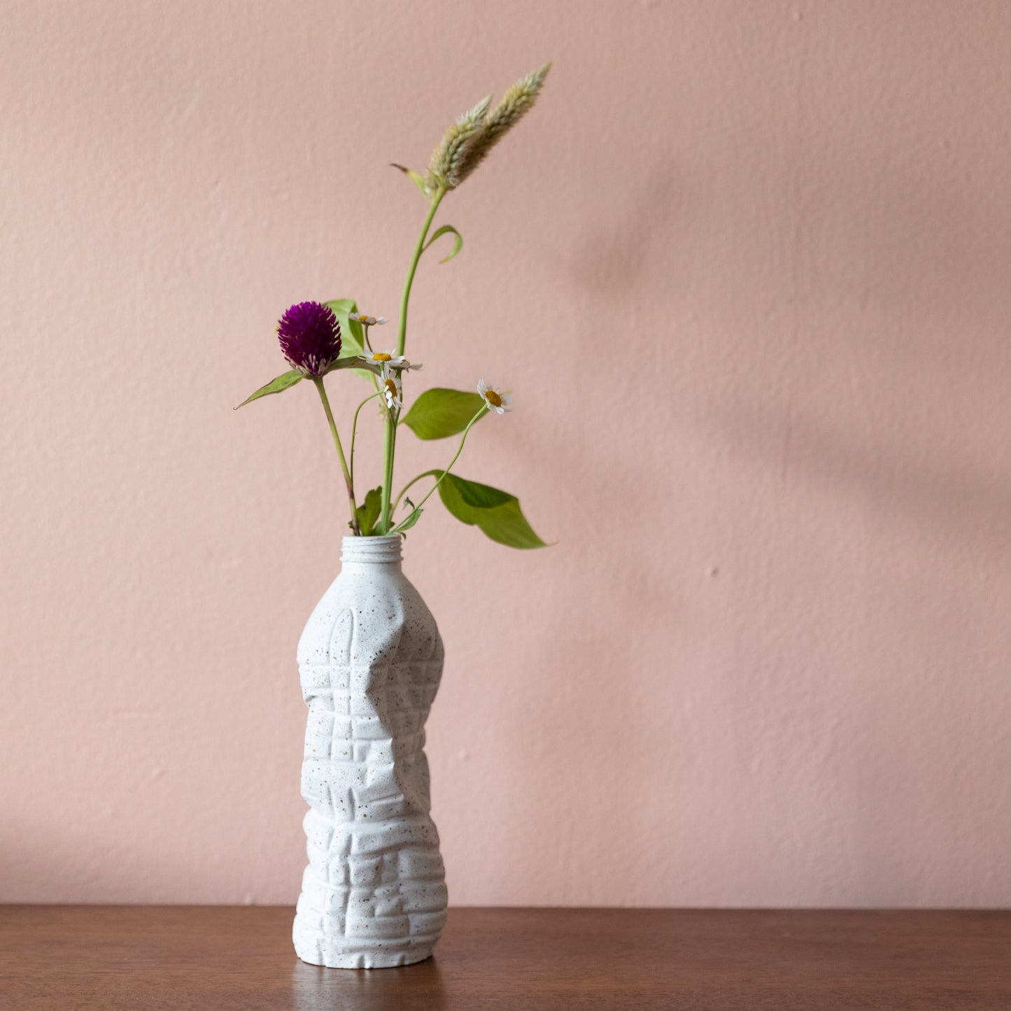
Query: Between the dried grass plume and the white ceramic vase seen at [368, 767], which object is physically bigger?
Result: the white ceramic vase
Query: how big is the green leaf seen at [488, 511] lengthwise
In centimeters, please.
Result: 5.8 centimeters
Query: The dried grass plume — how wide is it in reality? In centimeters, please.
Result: 2.0 centimeters
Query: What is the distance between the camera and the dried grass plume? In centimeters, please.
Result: 74.5 centimeters
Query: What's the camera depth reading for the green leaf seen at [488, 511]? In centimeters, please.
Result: 77.2 centimeters
